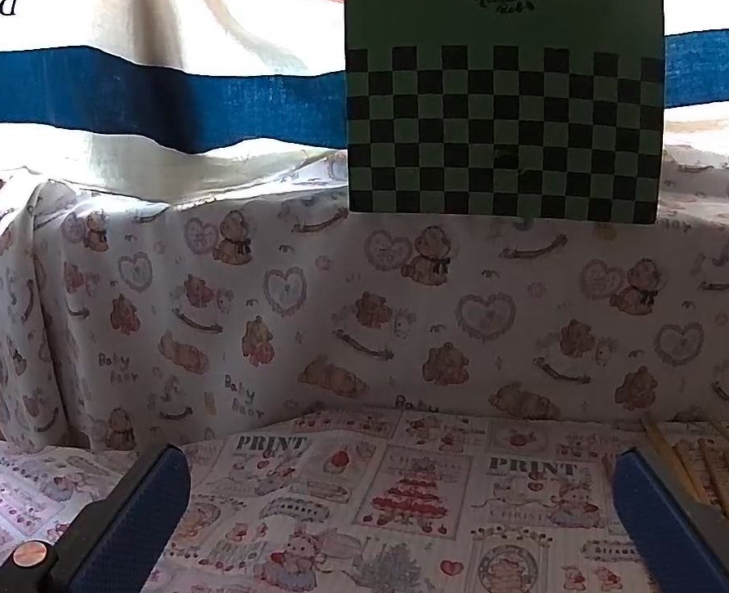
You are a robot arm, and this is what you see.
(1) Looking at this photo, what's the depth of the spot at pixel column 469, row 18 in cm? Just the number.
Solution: 22.7
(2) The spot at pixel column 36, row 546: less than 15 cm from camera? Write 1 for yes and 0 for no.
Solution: 1
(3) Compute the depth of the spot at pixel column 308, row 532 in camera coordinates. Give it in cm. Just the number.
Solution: 23.4
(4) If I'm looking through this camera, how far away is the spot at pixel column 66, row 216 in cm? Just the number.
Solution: 36.0
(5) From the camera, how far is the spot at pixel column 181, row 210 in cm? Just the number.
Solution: 33.5
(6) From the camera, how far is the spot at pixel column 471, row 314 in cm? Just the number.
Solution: 30.5
